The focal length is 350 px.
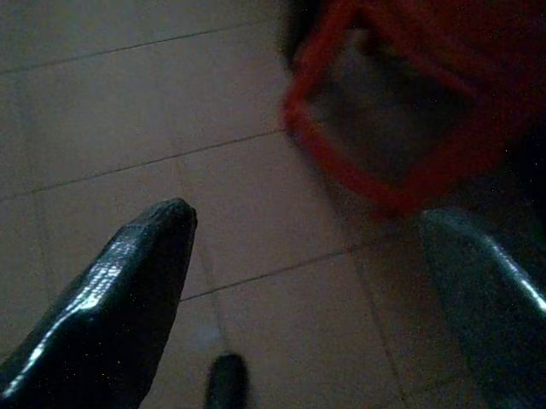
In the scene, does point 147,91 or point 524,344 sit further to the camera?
point 147,91

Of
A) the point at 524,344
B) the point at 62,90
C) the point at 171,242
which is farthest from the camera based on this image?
the point at 62,90

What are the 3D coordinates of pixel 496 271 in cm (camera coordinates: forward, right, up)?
(6.8, 4.4, -1.4)

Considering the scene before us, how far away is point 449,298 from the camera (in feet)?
0.277

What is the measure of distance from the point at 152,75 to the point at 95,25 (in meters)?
0.207

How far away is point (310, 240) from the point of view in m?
0.727

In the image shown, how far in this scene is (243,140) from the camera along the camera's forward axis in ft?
2.617

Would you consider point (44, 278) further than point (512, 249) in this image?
Yes

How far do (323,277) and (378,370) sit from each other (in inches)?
7.83

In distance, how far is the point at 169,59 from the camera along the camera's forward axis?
0.845m

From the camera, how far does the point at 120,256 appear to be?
0.067 meters

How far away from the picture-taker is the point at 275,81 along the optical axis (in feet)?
2.782

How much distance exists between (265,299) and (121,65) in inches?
25.54

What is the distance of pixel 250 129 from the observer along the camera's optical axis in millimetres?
807

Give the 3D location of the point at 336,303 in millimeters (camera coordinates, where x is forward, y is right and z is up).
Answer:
(689, 128, -208)

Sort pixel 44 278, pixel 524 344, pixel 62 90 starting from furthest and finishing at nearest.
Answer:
1. pixel 62 90
2. pixel 44 278
3. pixel 524 344

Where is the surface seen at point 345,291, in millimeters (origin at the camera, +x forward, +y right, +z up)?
(697, 147, -186)

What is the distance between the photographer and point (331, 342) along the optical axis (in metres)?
0.665

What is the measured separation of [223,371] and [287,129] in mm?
519

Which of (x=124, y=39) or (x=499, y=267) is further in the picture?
(x=124, y=39)

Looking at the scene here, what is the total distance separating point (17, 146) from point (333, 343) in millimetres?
795

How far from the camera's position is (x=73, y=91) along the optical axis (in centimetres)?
81.9

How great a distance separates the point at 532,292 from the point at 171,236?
73 mm
